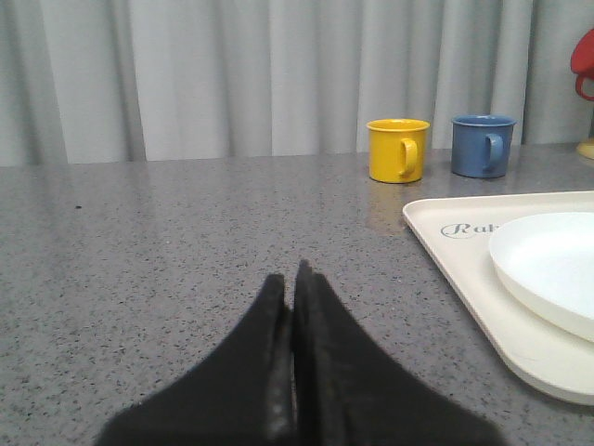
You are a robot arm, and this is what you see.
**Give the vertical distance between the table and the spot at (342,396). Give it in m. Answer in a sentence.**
The spot at (342,396) is 0.117 m above the table.

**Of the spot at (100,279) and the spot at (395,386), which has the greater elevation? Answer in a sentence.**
The one that's higher is the spot at (395,386).

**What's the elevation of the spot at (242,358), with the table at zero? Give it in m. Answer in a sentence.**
Relative to the table, the height of the spot at (242,358) is 0.115 m.

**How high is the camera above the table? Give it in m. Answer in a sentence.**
The lens's height over the table is 0.165 m.

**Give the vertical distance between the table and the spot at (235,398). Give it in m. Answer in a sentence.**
The spot at (235,398) is 0.119 m above the table.

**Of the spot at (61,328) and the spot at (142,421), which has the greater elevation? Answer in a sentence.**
The one that's higher is the spot at (142,421).

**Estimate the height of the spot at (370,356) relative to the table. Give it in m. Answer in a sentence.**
Relative to the table, the height of the spot at (370,356) is 0.114 m.

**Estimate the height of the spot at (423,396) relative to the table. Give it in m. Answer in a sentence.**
Measured up from the table, the spot at (423,396) is at 0.117 m.

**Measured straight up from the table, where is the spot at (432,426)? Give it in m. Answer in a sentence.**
Relative to the table, the height of the spot at (432,426) is 0.119 m.

